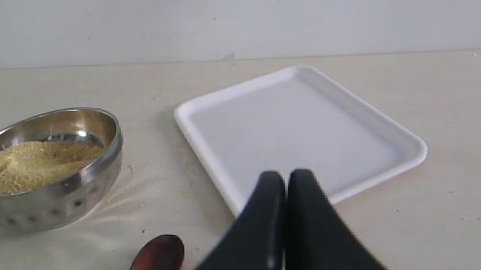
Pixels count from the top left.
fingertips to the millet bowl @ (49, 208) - 0.351 meters
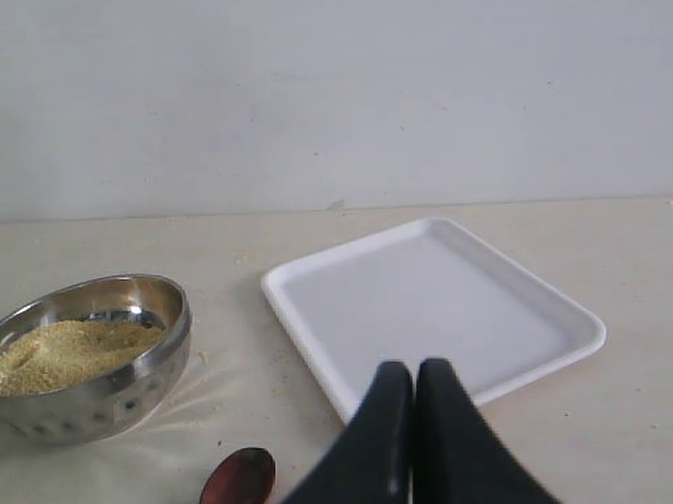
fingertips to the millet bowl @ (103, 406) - 0.346 meters
